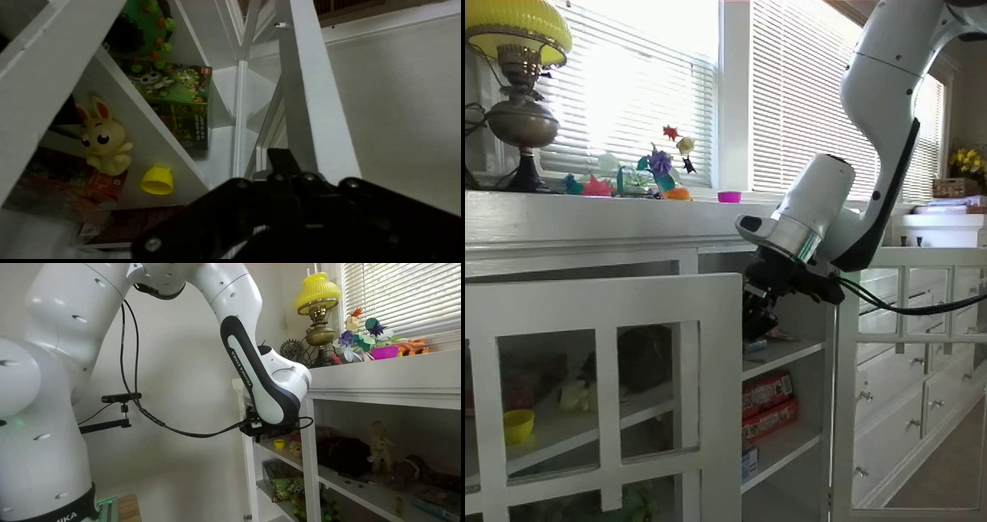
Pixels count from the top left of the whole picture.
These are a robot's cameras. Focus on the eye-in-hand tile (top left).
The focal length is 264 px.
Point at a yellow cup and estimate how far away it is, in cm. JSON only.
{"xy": [157, 181], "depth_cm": 44.6}
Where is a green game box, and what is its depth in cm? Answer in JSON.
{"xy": [180, 83], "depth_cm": 59.4}
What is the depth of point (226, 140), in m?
0.794
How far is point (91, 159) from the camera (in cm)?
36.9
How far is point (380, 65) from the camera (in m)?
0.813
